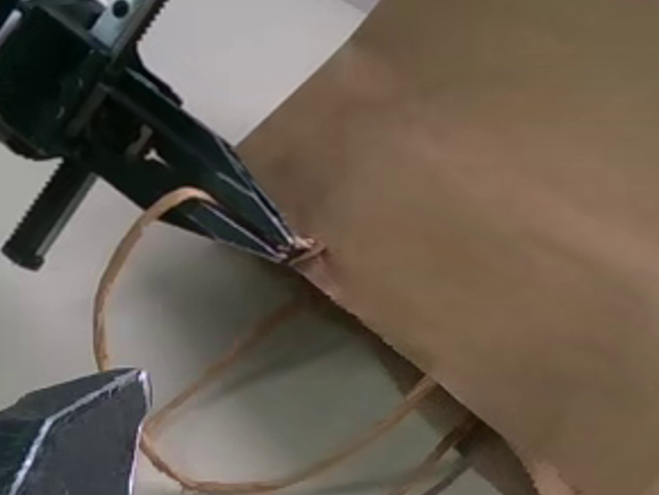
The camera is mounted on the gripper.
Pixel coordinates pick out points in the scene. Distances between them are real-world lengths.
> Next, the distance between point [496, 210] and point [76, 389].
21.4 cm
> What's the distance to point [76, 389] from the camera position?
9.1 cm
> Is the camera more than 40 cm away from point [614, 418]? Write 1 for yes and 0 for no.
0
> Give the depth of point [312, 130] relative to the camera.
34.5 cm
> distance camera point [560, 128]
29.3 cm
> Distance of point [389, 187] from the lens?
31.4 cm
